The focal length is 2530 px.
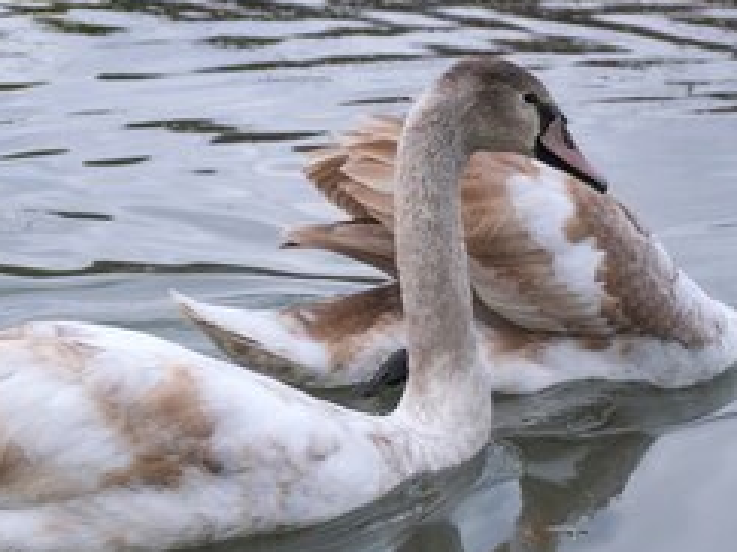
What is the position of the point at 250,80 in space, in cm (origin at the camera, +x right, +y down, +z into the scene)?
(-64, -106, 1385)

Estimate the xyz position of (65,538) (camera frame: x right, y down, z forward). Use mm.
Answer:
(-806, 698, 6740)

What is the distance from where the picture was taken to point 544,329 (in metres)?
8.95

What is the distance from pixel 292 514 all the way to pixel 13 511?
0.79m

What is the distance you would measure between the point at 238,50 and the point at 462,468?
24.1 feet

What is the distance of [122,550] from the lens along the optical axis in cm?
682

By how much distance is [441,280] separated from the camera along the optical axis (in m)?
7.81

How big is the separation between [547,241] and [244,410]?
7.02ft

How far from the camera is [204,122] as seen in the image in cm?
1279

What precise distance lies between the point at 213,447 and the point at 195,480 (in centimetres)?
10

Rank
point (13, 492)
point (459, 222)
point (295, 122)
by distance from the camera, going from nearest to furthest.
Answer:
point (13, 492), point (459, 222), point (295, 122)

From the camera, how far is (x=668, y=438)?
27.3 ft

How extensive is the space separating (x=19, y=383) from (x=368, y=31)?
8.90 meters

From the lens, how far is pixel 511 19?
15778 millimetres

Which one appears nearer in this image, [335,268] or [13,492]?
[13,492]

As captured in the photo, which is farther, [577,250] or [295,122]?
[295,122]

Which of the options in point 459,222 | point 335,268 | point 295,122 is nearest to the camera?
point 459,222

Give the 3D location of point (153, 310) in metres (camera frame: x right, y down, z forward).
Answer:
(-0.81, 0.13, 9.61)

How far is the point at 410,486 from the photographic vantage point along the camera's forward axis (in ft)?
24.6

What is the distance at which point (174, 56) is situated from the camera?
47.9 feet

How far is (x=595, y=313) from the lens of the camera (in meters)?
8.78

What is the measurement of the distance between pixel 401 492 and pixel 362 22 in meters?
8.56

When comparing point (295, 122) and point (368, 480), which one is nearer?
point (368, 480)
